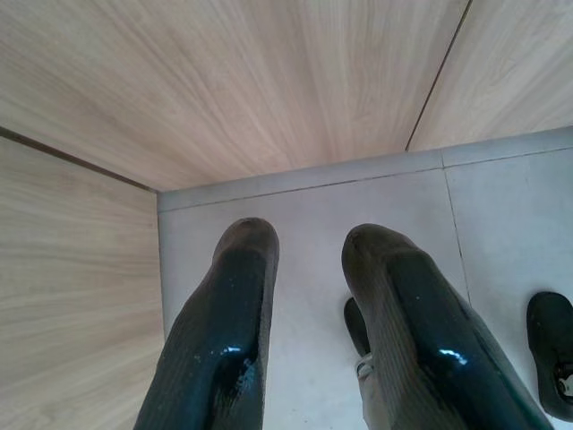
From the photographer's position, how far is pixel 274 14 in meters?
0.261

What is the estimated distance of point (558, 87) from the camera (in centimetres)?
44.1

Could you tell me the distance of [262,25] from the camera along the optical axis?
0.889 feet

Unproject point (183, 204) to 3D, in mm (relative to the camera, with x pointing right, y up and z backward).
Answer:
(-216, 18, -737)

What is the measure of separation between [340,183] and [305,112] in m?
0.276

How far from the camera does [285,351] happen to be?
0.668 m

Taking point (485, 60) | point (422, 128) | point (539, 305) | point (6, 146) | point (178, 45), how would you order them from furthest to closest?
point (539, 305) → point (422, 128) → point (6, 146) → point (485, 60) → point (178, 45)

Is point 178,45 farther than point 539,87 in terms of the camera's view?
No

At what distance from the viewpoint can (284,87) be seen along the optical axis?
368mm

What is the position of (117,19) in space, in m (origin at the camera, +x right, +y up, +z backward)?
(-0.118, 0.133, -0.247)

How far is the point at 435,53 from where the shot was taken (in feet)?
1.103

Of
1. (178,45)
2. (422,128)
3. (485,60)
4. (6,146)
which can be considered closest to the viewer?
(178,45)

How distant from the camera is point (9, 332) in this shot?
38.9 cm

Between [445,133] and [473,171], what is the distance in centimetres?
13.9

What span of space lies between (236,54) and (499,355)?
29.8 cm

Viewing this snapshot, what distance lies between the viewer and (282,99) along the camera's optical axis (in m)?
0.395

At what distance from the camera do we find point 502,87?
0.423 metres

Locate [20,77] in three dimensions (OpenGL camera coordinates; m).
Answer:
(-0.224, 0.113, -0.299)

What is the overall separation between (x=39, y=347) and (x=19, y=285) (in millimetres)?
79

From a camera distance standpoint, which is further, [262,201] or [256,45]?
[262,201]

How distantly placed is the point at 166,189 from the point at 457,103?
522 mm

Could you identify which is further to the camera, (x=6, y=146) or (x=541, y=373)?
(x=541, y=373)

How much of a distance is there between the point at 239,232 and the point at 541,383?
713mm
